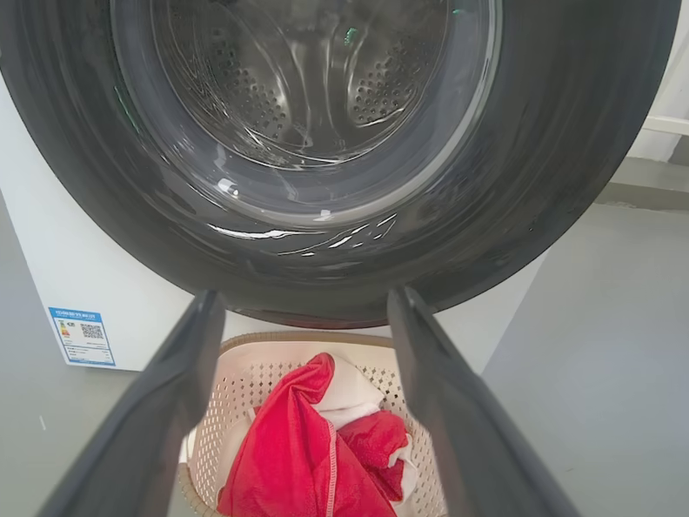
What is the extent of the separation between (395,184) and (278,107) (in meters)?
0.144

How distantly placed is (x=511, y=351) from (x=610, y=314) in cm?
29.7

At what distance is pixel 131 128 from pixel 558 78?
359 mm

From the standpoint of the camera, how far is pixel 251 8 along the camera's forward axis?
0.375 m

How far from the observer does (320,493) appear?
1.372ft

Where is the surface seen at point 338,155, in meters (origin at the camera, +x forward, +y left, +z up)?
(0.451, 0.005, 0.109)

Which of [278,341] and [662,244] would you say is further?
[662,244]

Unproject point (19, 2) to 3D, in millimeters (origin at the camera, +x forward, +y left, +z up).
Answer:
(295, 247, 197)

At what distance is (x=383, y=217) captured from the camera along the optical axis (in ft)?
1.386

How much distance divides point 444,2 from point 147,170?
301 millimetres

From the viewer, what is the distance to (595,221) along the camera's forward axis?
50.75 inches

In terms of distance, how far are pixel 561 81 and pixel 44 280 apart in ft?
1.911

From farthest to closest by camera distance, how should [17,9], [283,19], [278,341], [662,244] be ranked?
[662,244]
[278,341]
[283,19]
[17,9]

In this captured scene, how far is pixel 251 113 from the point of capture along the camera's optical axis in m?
0.436

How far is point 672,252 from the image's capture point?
120.0 centimetres

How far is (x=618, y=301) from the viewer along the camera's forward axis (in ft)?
3.225

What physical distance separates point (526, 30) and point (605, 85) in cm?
6.9

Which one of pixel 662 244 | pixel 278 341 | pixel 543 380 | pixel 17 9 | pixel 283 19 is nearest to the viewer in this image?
pixel 17 9

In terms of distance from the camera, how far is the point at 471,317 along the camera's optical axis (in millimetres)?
557

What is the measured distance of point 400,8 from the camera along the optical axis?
1.194 ft

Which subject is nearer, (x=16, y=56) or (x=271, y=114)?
(x=16, y=56)

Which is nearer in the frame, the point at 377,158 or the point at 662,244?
the point at 377,158

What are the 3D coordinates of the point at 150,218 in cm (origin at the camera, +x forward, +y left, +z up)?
(40.7, 19.2, 3.9)
